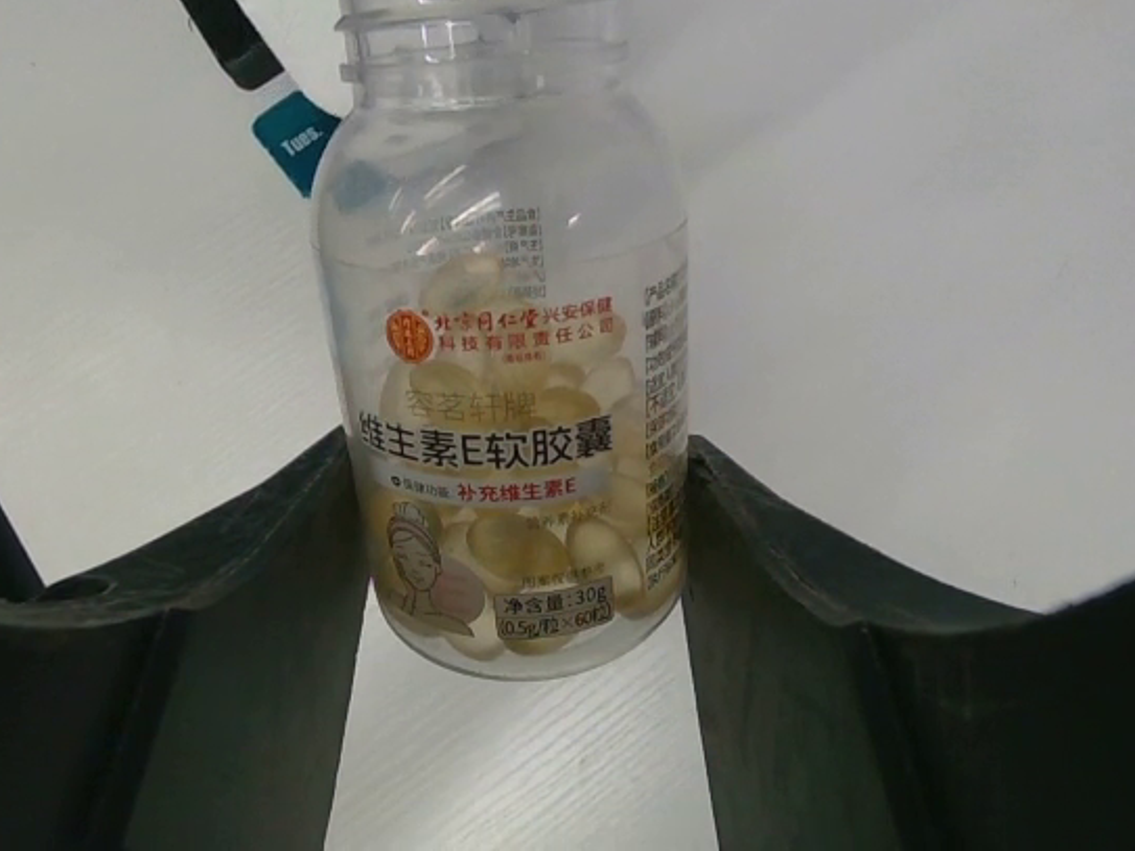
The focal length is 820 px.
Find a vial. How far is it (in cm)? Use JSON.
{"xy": [502, 214], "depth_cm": 9.3}
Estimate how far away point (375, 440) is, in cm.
10.5
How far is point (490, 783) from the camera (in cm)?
30.8
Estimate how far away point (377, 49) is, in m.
0.093
